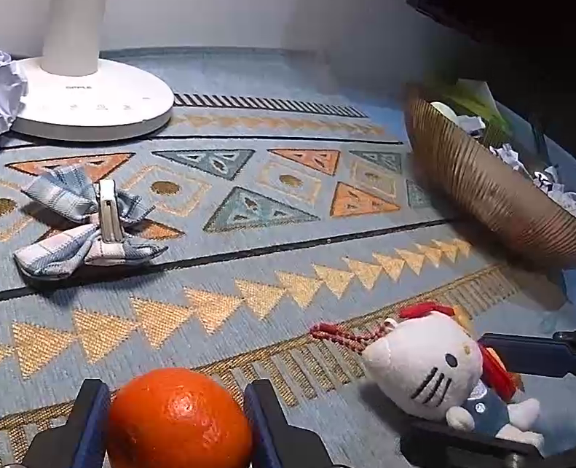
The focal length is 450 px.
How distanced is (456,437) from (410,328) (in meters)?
0.06

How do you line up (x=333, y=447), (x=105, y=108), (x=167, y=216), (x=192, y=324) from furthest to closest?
(x=105, y=108) > (x=167, y=216) > (x=192, y=324) > (x=333, y=447)

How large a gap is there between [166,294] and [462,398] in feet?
0.46

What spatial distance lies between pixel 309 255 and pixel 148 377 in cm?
16.8

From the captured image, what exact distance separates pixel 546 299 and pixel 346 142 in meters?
0.24

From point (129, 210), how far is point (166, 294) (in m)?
0.06

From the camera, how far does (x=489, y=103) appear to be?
2.264 feet

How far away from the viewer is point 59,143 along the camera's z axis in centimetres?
26.5

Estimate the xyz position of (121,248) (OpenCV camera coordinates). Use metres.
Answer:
(-0.071, 0.006, 0.183)

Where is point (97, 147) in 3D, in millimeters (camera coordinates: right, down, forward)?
(-124, -60, 277)

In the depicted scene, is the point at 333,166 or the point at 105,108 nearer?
the point at 105,108

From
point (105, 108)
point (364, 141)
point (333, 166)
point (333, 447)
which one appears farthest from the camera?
point (364, 141)

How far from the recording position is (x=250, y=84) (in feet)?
1.59

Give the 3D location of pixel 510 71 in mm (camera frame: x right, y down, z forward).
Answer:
(462, -323, 781)

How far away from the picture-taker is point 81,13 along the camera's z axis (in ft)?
0.97

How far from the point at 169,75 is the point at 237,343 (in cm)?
33.4

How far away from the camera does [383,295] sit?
25.7 centimetres

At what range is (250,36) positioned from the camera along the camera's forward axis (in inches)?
19.48

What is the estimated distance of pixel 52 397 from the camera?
0.13 meters

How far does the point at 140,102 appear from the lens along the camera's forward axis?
315mm

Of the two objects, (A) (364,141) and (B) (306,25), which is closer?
(A) (364,141)

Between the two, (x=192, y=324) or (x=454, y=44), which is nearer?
(x=192, y=324)

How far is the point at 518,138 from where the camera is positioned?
0.70 m
